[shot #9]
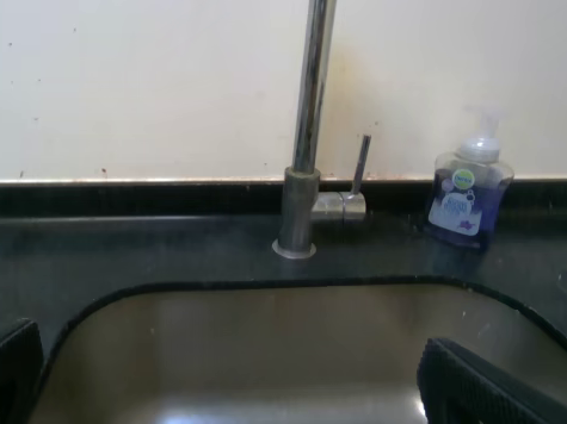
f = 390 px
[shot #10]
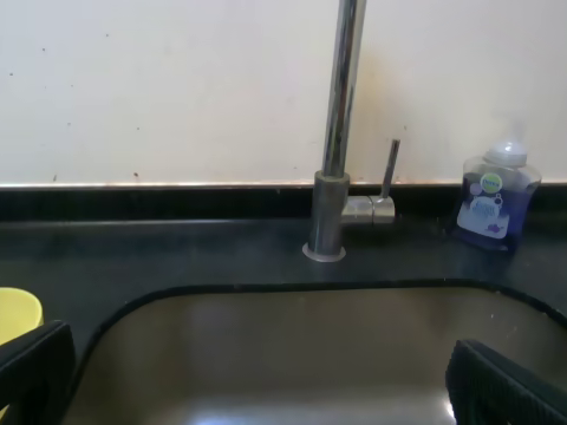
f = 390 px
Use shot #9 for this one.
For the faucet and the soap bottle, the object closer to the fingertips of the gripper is the faucet.
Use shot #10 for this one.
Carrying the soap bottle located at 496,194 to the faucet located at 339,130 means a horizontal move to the left in the frame.
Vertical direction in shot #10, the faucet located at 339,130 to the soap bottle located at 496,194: down.
